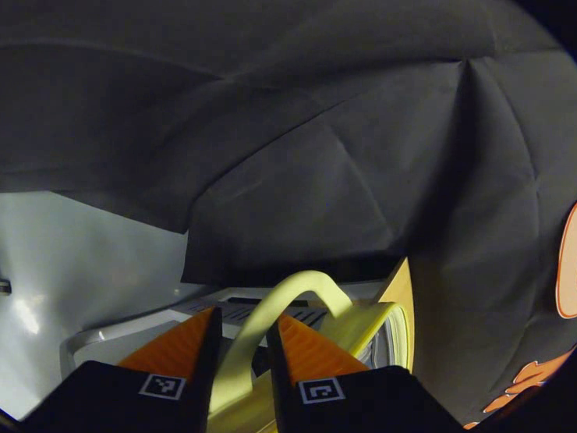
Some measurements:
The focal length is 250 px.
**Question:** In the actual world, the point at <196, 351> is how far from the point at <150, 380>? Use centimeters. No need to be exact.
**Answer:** Roughly 3 centimeters in a straight line.

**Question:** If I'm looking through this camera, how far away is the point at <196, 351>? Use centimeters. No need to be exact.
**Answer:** Close to 9 centimeters.

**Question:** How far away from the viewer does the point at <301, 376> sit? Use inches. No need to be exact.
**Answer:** It's 3 inches away.

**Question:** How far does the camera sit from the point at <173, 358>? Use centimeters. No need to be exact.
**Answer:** 8 centimeters, roughly.

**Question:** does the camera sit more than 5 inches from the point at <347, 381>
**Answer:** No

